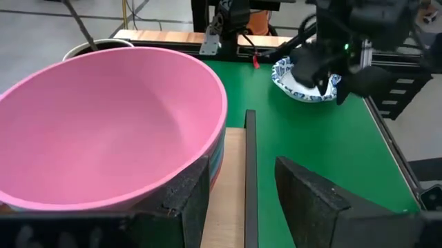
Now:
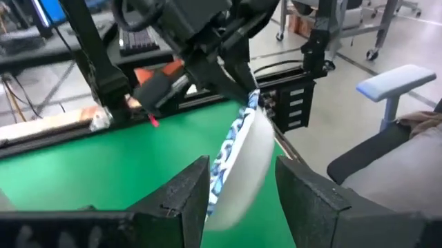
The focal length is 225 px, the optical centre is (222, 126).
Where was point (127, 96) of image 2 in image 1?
[239, 32]
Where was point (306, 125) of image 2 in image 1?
[393, 118]
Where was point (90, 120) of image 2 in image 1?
[199, 44]
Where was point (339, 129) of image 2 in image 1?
[409, 137]
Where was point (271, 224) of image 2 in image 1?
[355, 187]
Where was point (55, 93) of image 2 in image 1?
[140, 10]
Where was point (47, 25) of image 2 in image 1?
out of view
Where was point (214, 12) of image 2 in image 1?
moved
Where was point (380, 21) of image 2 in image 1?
out of view
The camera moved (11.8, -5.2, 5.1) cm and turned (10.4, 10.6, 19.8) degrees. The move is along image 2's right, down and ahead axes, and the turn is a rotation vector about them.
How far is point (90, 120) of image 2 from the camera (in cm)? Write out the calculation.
Match in image 1: (199, 44)
Lens distortion: small
Without the rotation = (199, 44) rotated by (-10.4, -10.6, -19.8) degrees = (138, 104)
Parallax in x = 138 − 90 = 48 px
Pixels from centre = 138 − 222 = -84 px
Depth = (focal length × move right − pixels from centre × move ahead) / parallax = (225 × 11.8 − (-84) × 5.1) / 48 = (2655 − (-428.4)) / 48 = 3083.4 / 48 = 64.2 cm
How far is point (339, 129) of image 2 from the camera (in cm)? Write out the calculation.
Match in image 1: (409, 137)
Lens distortion: small
Without the rotation = (409, 137) rotated by (-10.4, -10.6, -19.8) degrees = (348, 124)
Parallax in x = 348 − 339 = 9 px, too small to triangulate
Depth ≈ 182.5 cm
